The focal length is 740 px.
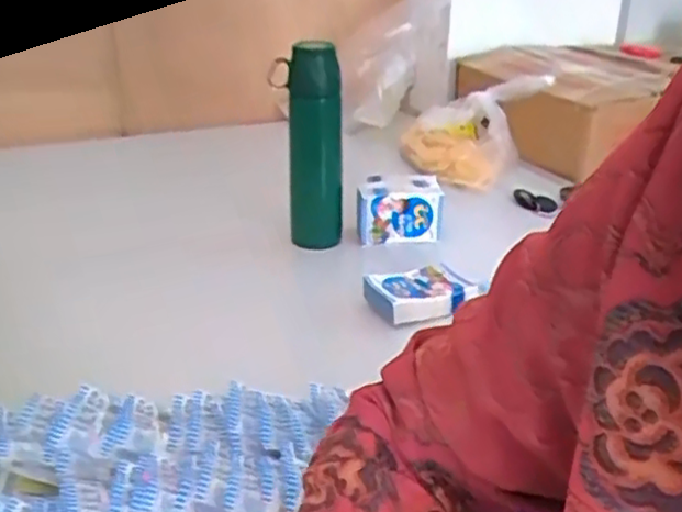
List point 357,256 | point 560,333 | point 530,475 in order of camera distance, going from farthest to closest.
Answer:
point 357,256
point 530,475
point 560,333

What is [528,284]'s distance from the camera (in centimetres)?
30.4

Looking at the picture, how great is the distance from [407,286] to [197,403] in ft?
1.059

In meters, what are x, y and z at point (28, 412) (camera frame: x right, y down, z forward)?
(-0.237, 0.118, 0.563)

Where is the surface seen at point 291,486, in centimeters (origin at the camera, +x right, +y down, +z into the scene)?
(-3.4, 15.6, 50.4)

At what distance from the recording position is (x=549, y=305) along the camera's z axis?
29.5 cm

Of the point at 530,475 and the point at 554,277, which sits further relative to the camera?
the point at 530,475

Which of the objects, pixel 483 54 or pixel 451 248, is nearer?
pixel 451 248

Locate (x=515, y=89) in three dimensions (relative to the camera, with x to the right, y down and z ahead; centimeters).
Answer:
(33.8, -32.2, 143.4)

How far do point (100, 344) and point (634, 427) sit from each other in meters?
1.284

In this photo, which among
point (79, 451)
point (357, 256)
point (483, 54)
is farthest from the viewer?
point (483, 54)

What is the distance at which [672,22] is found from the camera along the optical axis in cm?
175.1

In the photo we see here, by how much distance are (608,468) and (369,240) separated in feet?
2.641

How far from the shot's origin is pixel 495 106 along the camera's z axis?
1.379 m

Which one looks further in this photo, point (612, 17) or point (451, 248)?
point (612, 17)

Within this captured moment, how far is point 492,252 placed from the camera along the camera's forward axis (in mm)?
1173

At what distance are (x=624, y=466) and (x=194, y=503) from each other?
1.053 feet

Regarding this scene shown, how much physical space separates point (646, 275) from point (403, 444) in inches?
6.38

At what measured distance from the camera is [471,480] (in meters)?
0.350

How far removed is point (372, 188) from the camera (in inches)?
40.26

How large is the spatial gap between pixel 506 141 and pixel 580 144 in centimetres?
12.4

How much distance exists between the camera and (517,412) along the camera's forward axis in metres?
0.302

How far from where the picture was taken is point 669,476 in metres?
0.237
